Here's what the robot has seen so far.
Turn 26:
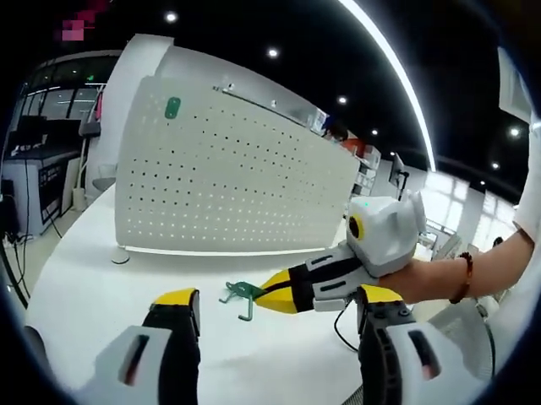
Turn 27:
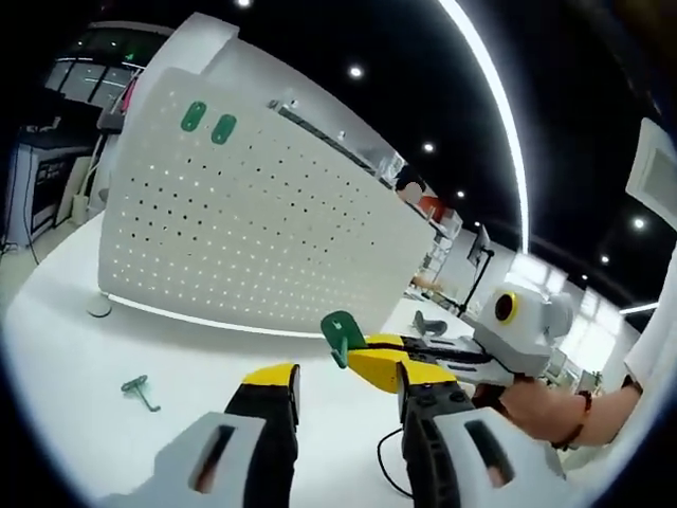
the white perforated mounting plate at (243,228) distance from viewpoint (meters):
0.317
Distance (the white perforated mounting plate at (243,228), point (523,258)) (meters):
6.373
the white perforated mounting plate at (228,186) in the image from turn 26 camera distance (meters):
0.383
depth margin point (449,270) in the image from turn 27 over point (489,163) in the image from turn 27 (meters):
2.426
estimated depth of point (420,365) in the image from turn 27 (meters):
0.098
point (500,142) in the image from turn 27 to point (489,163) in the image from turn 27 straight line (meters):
0.616
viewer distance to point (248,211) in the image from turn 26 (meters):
0.432
